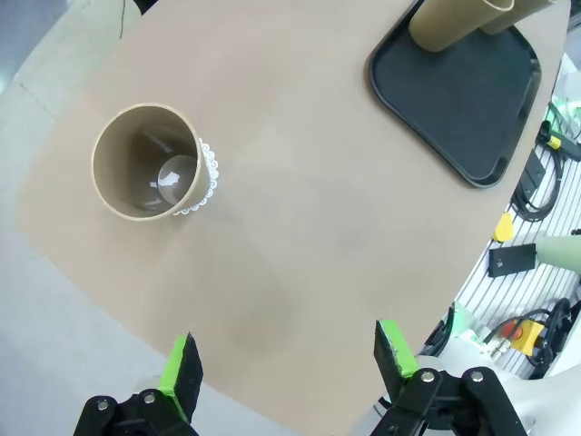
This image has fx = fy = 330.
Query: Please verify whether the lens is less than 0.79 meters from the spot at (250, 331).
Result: yep
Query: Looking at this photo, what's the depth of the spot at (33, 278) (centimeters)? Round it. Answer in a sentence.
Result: The spot at (33, 278) appears at a camera distance of 115 centimeters.
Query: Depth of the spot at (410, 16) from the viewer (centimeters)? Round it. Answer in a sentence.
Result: The spot at (410, 16) sits 40 centimeters from the camera.
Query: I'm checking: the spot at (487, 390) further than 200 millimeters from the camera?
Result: nope
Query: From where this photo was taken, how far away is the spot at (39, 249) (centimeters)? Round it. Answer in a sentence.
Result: The distance from the camera to the spot at (39, 249) is 35 centimeters.
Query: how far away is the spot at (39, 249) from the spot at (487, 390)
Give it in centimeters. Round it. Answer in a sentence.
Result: The direct distance between the spot at (487, 390) and the spot at (39, 249) works out to 48 centimeters.
